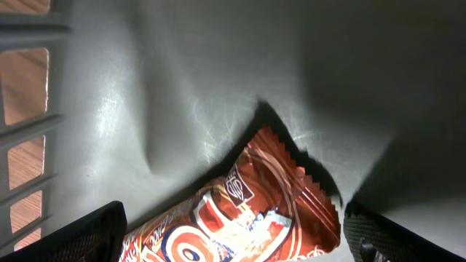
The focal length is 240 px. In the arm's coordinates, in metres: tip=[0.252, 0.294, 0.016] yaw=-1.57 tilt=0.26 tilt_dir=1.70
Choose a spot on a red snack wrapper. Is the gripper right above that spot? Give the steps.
Red snack wrapper: at (259, 217)
Going straight down, the gripper lands at: (232, 215)
Error right in the picture ≈ 0.012 m
Error up in the picture ≈ 0.015 m
Picture right, in the arm's axes = (cos(yaw), sin(yaw)) = (cos(-1.57), sin(-1.57)) = (0.001, -1.000)
Picture up, in the arm's axes = (-sin(yaw), cos(yaw)) = (1.000, 0.001)
Move = error right × picture right + error up × picture up = 0.012 × (0.001, -1.000) + 0.015 × (1.000, 0.001) = (0.015, -0.012) m
Goal = tip + move = (0.252, 0.294) + (0.015, -0.012) = (0.267, 0.282) m
Distance to move = √(0.015² + (-0.012)²) = 0.019 m
Lined up (within 0.02 m)? 0.019 < 0.02, so yes
